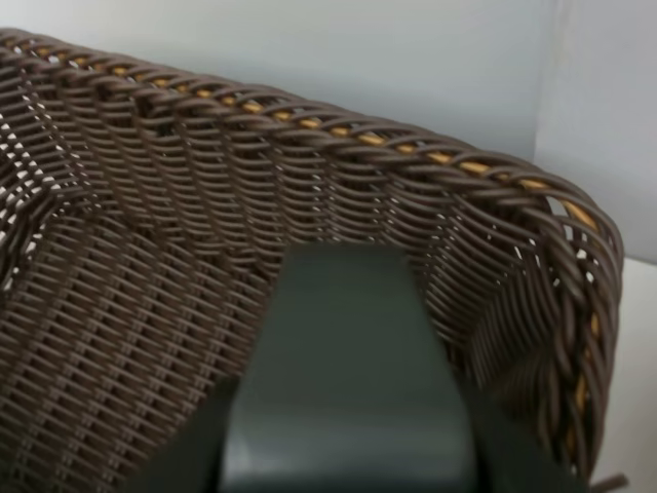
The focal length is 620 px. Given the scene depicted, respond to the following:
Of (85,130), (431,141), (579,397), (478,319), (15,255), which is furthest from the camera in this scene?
(15,255)

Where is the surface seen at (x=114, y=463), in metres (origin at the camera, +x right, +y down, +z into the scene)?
(-0.095, 0.095, 0.277)

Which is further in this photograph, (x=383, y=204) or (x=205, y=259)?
(x=205, y=259)

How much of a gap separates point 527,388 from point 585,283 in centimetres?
3.8

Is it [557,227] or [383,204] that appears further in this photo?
[383,204]

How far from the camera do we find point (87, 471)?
0.911 ft

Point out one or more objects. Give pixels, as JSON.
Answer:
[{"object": "dark square bottle", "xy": [349, 349]}]

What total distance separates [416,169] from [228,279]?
0.13 metres

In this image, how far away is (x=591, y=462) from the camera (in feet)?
0.55

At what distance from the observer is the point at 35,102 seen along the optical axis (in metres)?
0.29

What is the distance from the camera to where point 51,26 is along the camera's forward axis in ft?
1.12

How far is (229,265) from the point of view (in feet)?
1.01

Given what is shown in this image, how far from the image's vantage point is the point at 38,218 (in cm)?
33.5

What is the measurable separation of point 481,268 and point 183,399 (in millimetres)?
147

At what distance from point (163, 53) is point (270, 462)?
0.28 m

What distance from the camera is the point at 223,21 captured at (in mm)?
286

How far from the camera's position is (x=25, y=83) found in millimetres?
282

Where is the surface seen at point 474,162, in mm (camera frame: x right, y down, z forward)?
(47, -28, 207)
